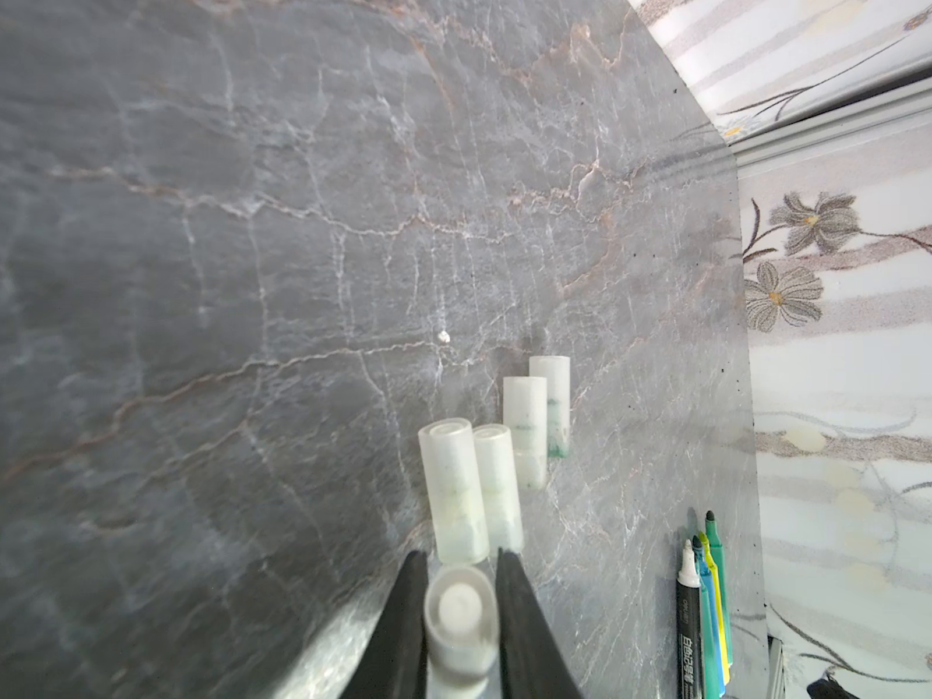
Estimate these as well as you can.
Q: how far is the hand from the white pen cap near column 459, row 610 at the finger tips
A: From the fingertips, the distance to the white pen cap near column 459, row 610 comes to 20 millimetres.
